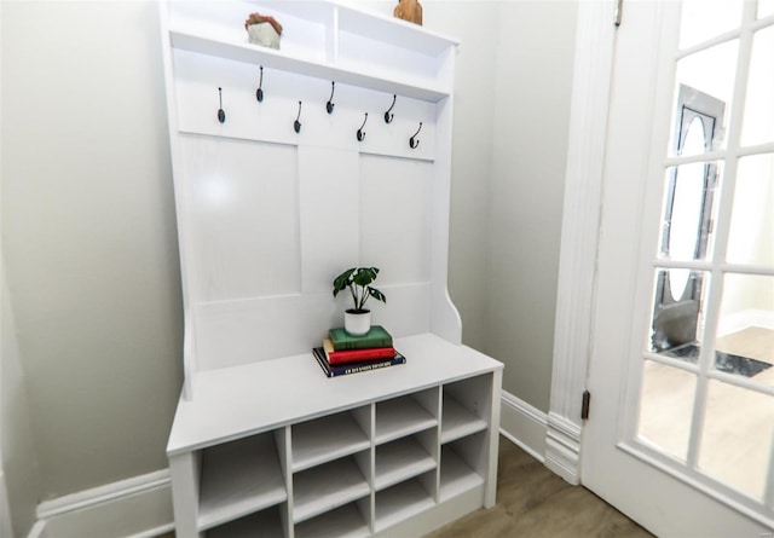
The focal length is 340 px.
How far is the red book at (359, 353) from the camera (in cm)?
119.9
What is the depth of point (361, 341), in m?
1.23
